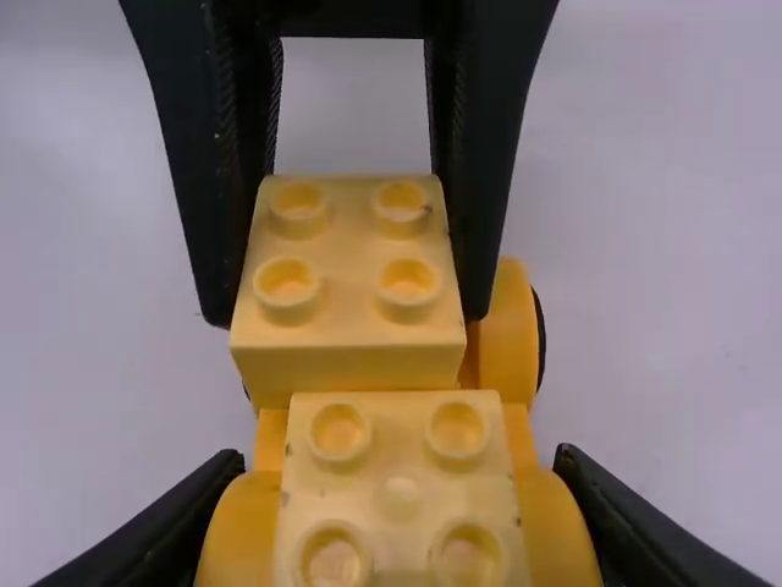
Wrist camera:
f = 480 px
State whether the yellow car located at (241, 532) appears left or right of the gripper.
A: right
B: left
B: left

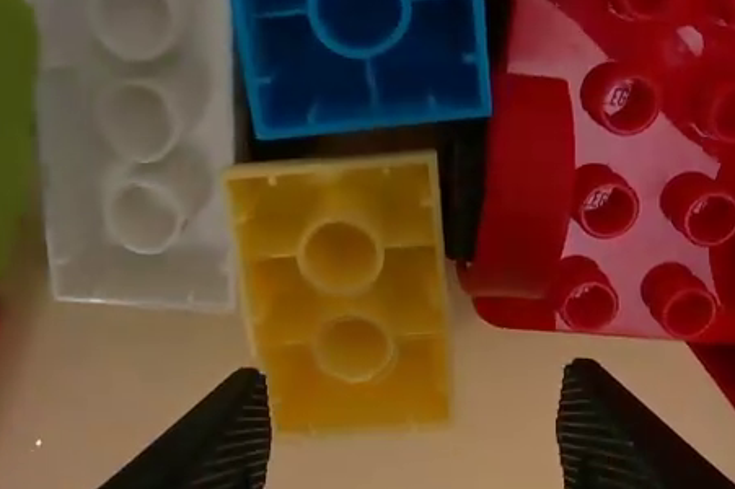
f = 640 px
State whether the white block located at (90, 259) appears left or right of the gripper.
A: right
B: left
B: left

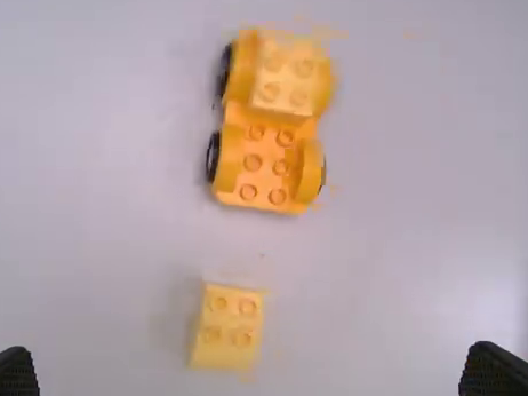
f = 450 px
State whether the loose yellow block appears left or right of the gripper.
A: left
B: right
A: left

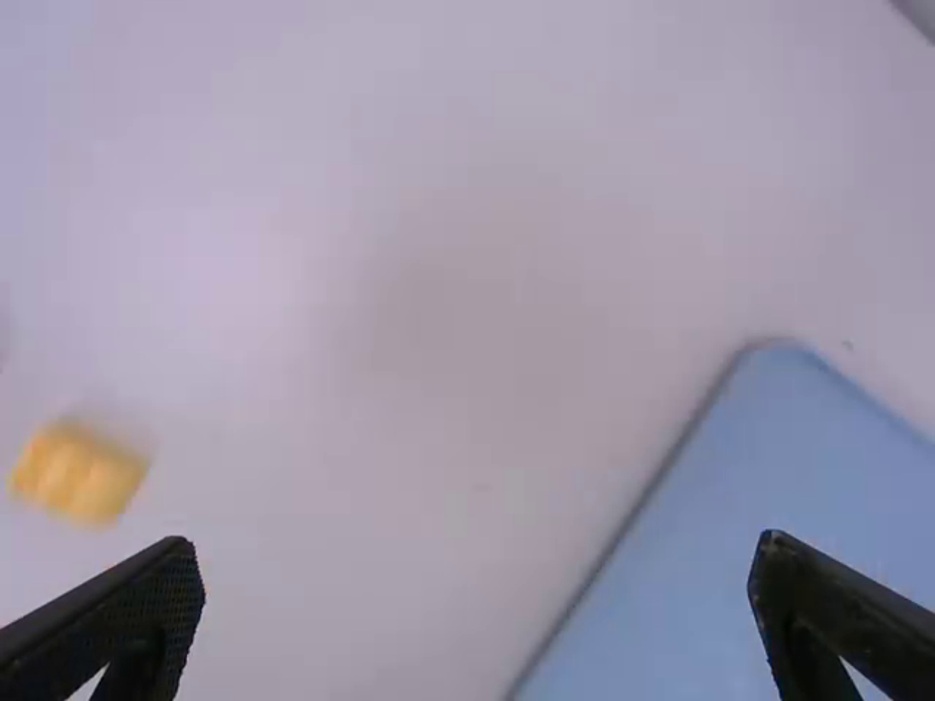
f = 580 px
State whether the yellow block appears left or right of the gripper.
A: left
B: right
A: left

